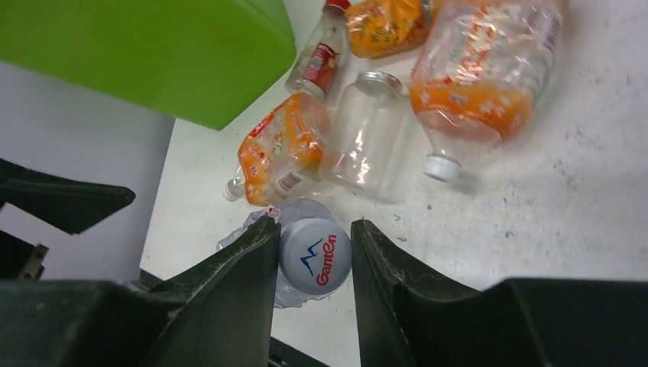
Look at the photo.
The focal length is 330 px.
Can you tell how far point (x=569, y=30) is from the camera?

0.300 m

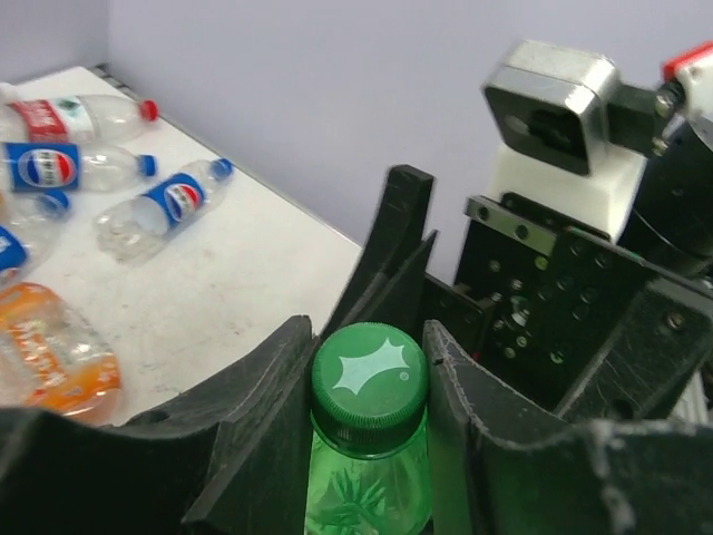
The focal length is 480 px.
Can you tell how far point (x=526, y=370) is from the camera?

0.206 m

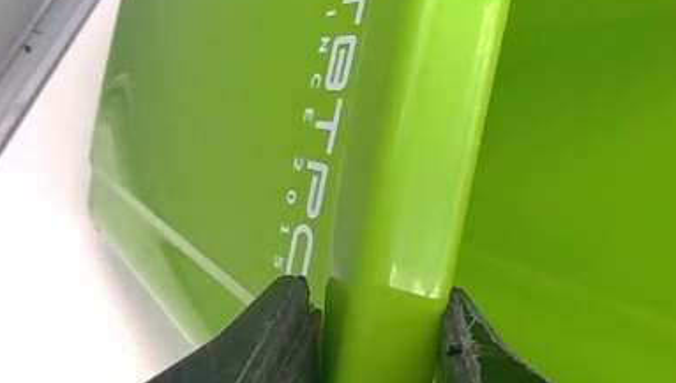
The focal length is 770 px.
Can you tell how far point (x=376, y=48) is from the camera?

0.132 m

